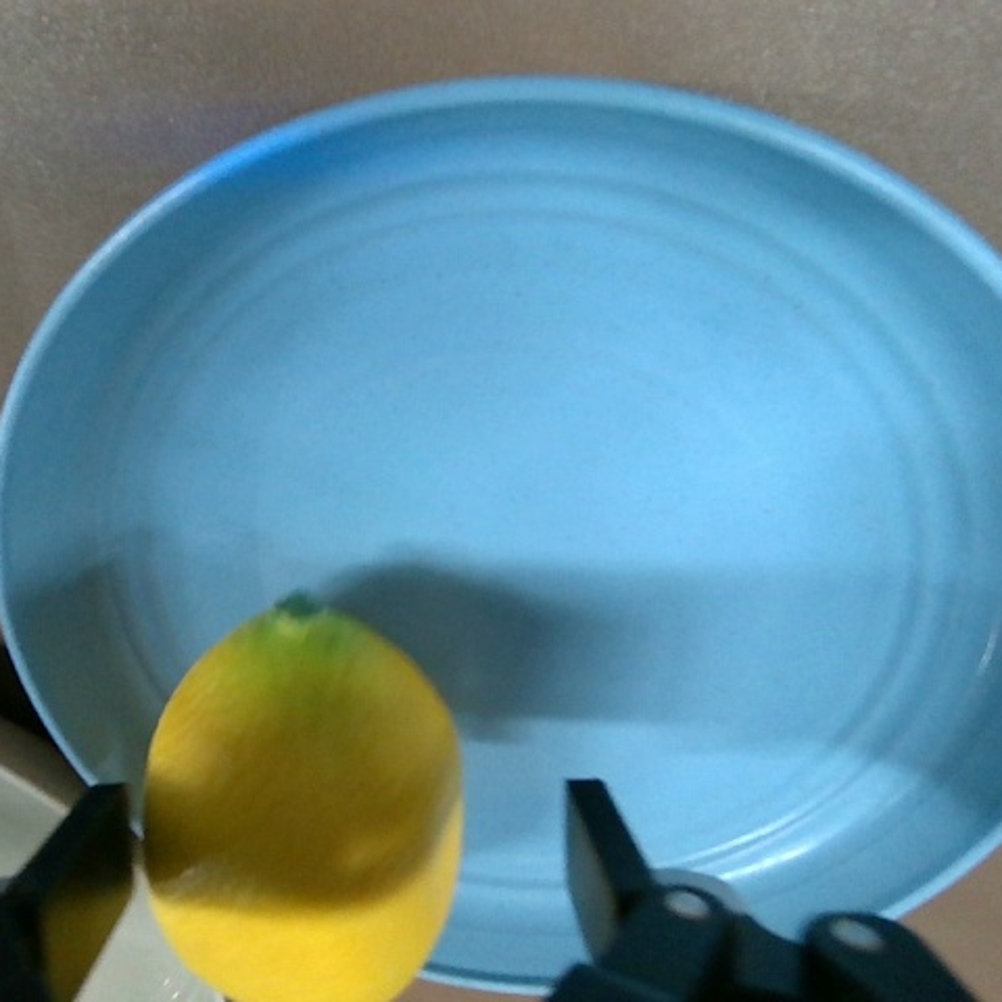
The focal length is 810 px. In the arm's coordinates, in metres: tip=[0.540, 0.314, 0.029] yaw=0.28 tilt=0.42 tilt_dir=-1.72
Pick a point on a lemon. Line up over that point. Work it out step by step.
Lemon: at (303, 794)
Where the gripper would land: (350, 798)
Gap right in the image ≈ -0.003 m
Gap up in the image ≈ 0.024 m
Image right, in the arm's axes = (cos(yaw), sin(yaw)) = (cos(0.28), sin(0.28)) = (0.961, 0.276)
Image up, in the arm's axes = (-sin(yaw), cos(yaw)) = (-0.276, 0.961)
Move = gap right × image right + gap up × image up = -0.003 × (0.961, 0.276) + 0.024 × (-0.276, 0.961) = (-0.010, 0.022) m
Target = tip + move = (0.540, 0.314) + (-0.010, 0.022) = (0.530, 0.336) m
Distance to move = √((-0.010)² + 0.022²) = 0.024 m
Already lined up (within 0.02 m)? 0.024 ≥ 0.02, so no
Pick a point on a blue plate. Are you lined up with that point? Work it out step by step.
Blue plate: at (610, 387)
Where the gripper would land: (350, 798)
Gap right in the image ≈ 0.045 m
Gap up in the image ≈ 0.080 m
Image right, in the arm's axes = (cos(yaw), sin(yaw)) = (cos(0.28), sin(0.28)) = (0.961, 0.276)
Image up, in the arm's axes = (-sin(yaw), cos(yaw)) = (-0.276, 0.961)
Move = gap right × image right + gap up × image up = 0.045 × (0.961, 0.276) + 0.080 × (-0.276, 0.961) = (0.021, 0.089) m
Target = tip + move = (0.540, 0.314) + (0.021, 0.089) = (0.561, 0.403) m
Distance to move = √(0.021² + 0.089²) = 0.091 m
Lined up (within 0.02 m)? 0.091 ≥ 0.02, so no
